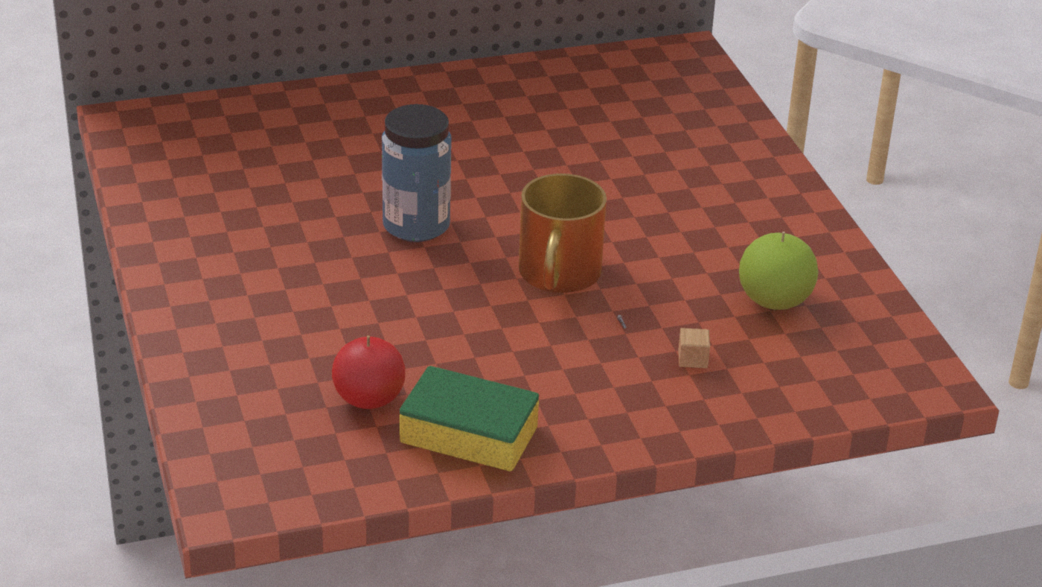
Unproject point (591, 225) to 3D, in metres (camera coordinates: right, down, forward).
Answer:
(0.065, -0.063, 1.865)

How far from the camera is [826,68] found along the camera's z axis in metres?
3.570

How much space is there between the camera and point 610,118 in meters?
2.159

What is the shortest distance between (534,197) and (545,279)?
0.101 metres

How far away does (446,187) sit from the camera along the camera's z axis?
1937 mm

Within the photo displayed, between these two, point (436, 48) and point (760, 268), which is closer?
point (760, 268)

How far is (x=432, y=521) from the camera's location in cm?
165.9

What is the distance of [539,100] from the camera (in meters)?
2.184

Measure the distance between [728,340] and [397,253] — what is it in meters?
0.332

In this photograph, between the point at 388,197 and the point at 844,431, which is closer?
the point at 844,431

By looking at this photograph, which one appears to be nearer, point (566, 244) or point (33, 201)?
point (566, 244)

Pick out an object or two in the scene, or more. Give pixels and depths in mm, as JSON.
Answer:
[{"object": "mug", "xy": [562, 232], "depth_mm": 1859}, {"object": "sponge", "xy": [469, 418], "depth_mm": 1688}]

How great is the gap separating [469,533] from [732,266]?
75.9 centimetres

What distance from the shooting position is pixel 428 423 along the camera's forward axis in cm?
169.2

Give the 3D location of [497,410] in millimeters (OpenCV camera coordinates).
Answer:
(-20, 98, 1697)

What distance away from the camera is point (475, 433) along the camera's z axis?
1678mm

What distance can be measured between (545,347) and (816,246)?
317mm

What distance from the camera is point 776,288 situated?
1.849m
